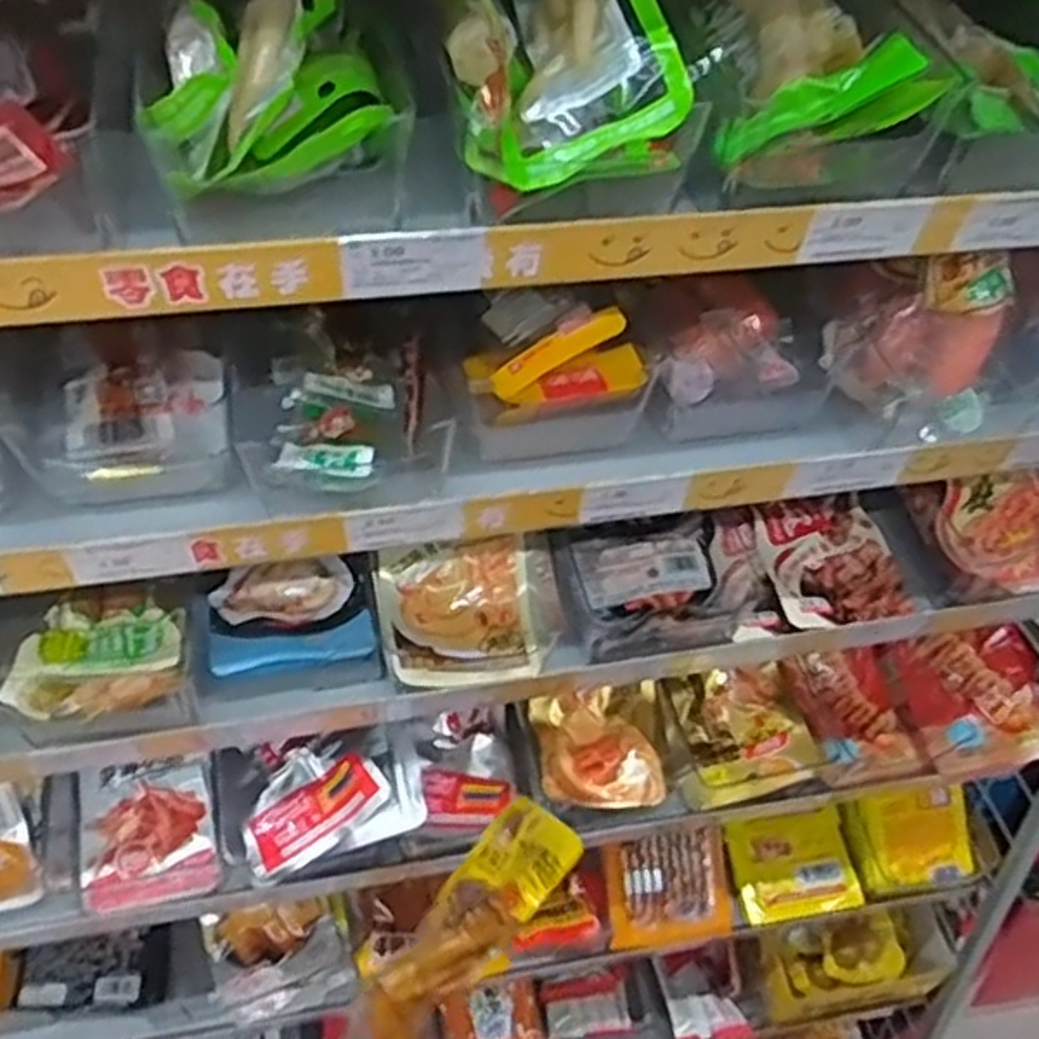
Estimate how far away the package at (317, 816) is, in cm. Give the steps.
Opposite edges: (251, 870), (376, 764)
Actual span ≈ 9.5 cm
Span in pixels = √((376 - 251)² + (870 - 764)²) = 164 px
Focal length ≈ 1020 px
Depth = focal length × actual span / span in pixels = 1020 × 9.5 / 164 = 59.1 cm
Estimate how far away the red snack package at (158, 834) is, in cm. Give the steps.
Opposite edges: (150, 763), (150, 905)
Actual span ≈ 8.7 cm
Span in pixels = 905 - 763 = 142 px
Depth = focal length × actual span / span in pixels = 1020 × 8.7 / 142 = 62.5 cm
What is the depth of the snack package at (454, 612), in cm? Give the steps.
Opposite edges: (375, 596), (550, 596)
Actual span ≈ 9.6 cm
Span in pixels = 550 - 375 = 175 px
Depth = focal length × actual span / span in pixels = 1020 × 9.6 / 175 = 56.0 cm
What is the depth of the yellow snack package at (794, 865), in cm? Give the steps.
Opposite edges: (732, 880), (850, 856)
Actual span ≈ 9.2 cm
Span in pixels = √((850 - 732)² + (880 - 856)²) = 120 px
Depth = focal length × actual span / span in pixels = 1020 × 9.2 / 120 = 78.2 cm
